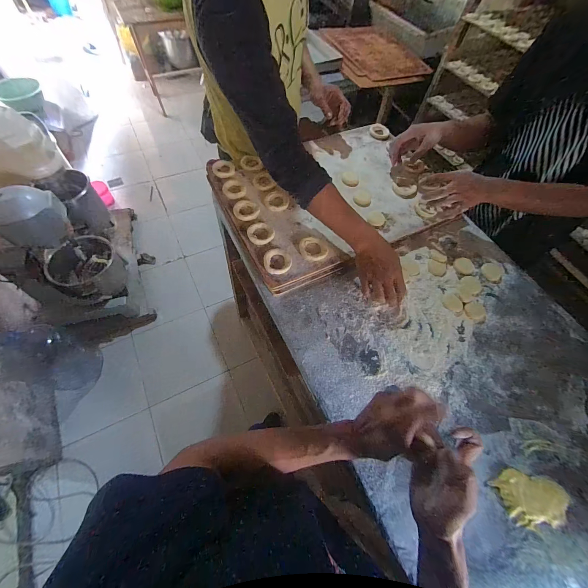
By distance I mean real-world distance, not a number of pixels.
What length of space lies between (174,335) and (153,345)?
117 mm

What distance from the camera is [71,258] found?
4.430ft

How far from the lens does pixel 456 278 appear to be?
0.69 meters

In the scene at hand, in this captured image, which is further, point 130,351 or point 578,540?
point 130,351

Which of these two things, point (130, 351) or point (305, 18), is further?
point (130, 351)

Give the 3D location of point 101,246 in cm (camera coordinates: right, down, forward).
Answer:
(-100.2, -24.8, 141.2)

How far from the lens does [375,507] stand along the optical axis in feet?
1.45

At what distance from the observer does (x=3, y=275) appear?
118.8 cm

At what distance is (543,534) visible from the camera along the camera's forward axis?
443 millimetres

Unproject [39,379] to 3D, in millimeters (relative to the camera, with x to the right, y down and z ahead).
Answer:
(-1161, 388, 1236)

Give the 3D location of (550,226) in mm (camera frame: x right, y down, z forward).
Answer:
(663, -176, 702)

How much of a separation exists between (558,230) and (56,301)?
195.5 centimetres

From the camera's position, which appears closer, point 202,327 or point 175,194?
point 202,327

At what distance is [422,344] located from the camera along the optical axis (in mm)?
591

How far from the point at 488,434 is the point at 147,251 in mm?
1967

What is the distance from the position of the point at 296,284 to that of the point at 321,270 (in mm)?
70

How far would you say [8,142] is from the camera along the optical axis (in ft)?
3.61

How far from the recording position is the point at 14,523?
115.4 cm

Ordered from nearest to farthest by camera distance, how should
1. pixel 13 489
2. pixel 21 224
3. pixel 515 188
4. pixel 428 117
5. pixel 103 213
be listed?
pixel 515 188
pixel 21 224
pixel 13 489
pixel 103 213
pixel 428 117

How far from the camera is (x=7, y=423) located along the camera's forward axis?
109.4 cm

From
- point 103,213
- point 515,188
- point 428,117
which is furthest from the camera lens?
point 428,117

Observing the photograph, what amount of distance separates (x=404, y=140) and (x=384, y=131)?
182mm

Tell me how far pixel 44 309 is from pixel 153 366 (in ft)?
1.88
